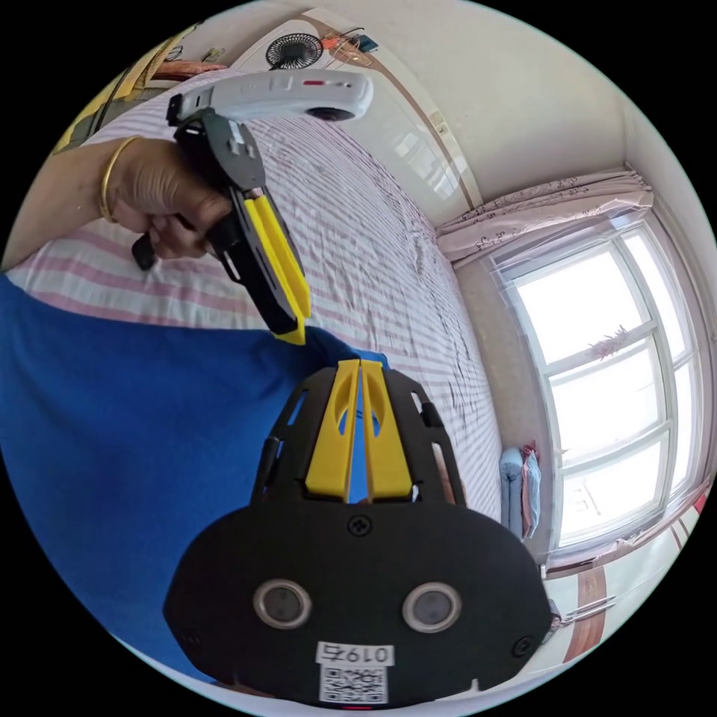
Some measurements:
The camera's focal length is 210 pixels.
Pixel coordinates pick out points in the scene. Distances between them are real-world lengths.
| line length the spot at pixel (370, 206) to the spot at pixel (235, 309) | 78.8 cm |
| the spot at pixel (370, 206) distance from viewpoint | 72.1 cm |
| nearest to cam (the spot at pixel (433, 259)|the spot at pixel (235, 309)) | the spot at pixel (235, 309) |
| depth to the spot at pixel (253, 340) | 23.1 cm |
